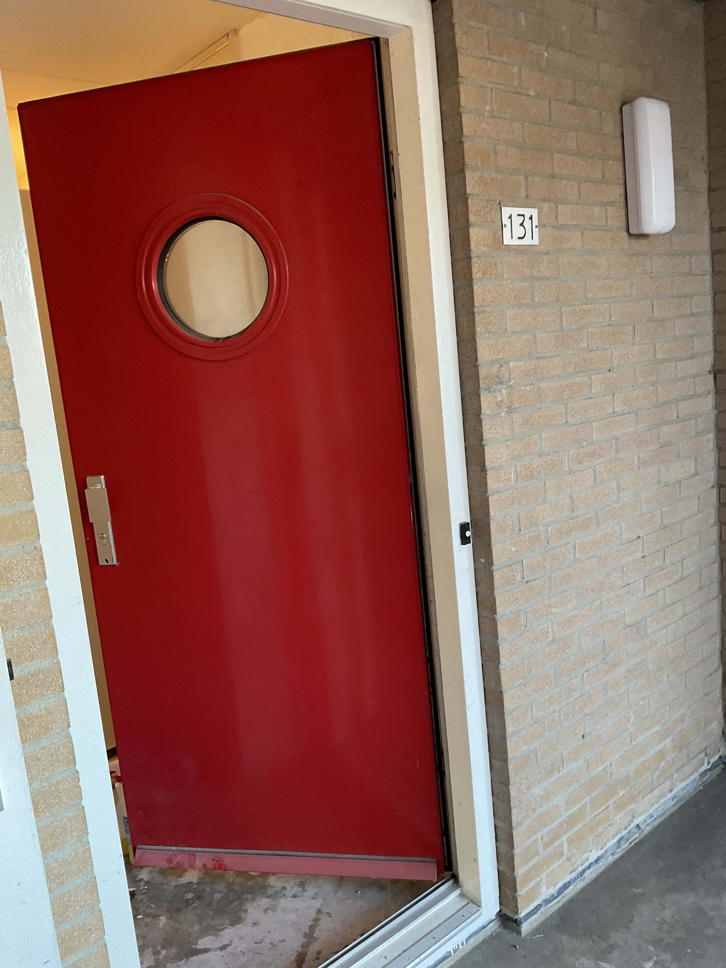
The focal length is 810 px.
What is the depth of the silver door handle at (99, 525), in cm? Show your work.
Edges: (93, 476), (107, 565)
Real size ≈ 24.2 cm
Size in pixels = √((107 − 93)² + (565 − 476)²) = 90 px
Depth = focal length × real size / size in pixels = 810 × 24.2 / 90 = 217.8 cm
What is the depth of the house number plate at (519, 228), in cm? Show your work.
Edges: (519, 207), (519, 244)
Real size ≈ 8.8 cm
Size in pixels = 244 − 207 = 37 px
Depth = focal length × real size / size in pixels = 810 × 8.8 / 37 = 192.6 cm
